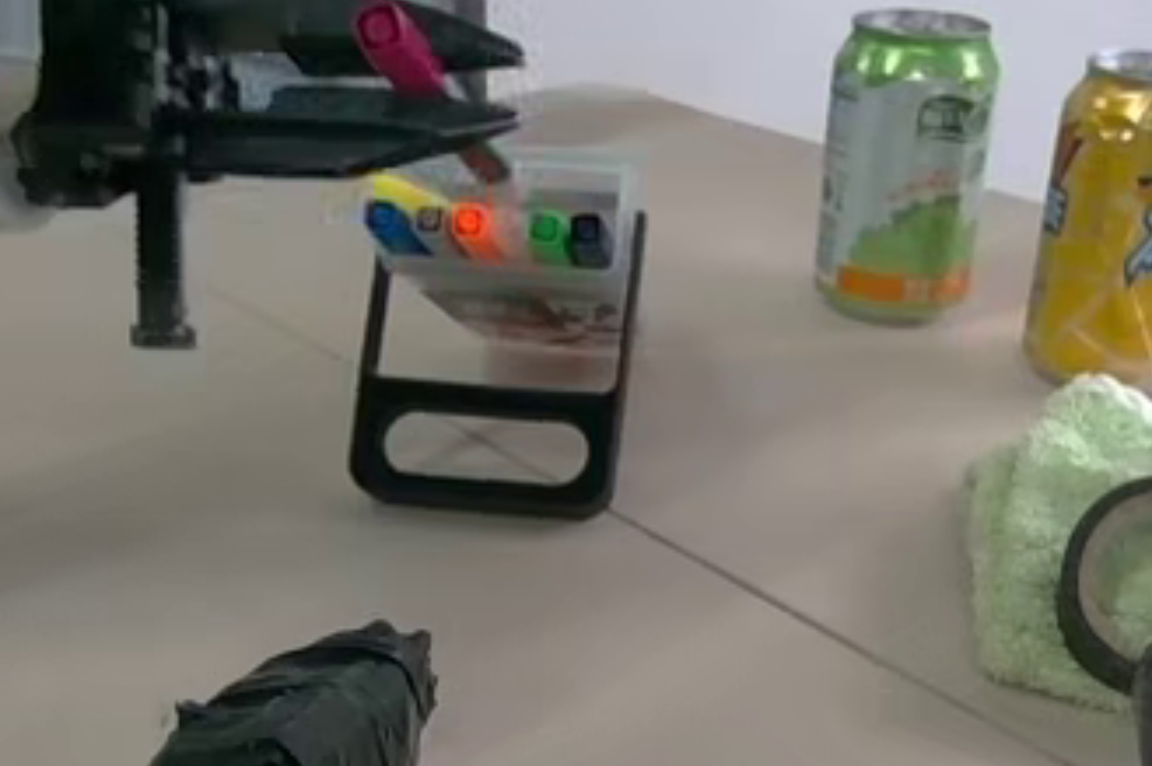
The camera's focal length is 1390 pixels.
the pen holder depth from viewpoint = 37.2 centimeters
the green can len = 11.1 centimeters
width of the green can = 5.7 centimeters
